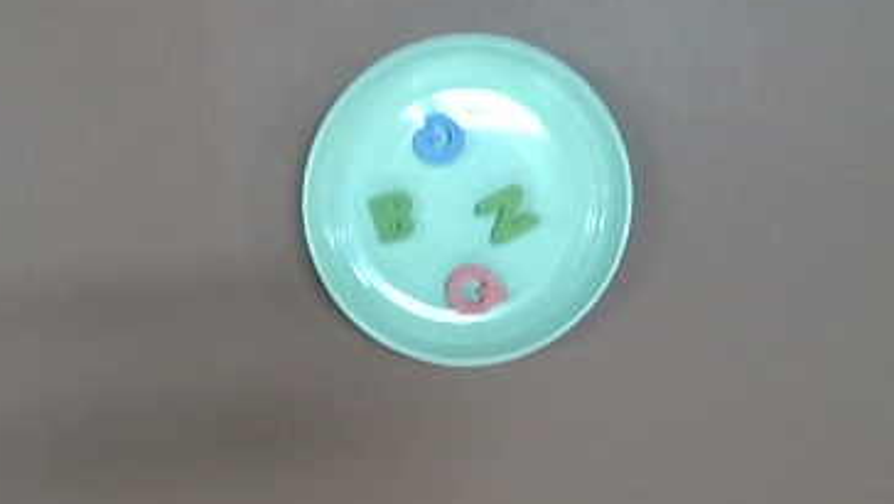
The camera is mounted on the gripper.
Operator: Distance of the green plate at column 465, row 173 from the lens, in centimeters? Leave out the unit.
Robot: 59.1
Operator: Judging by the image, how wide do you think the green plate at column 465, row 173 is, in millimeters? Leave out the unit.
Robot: 199
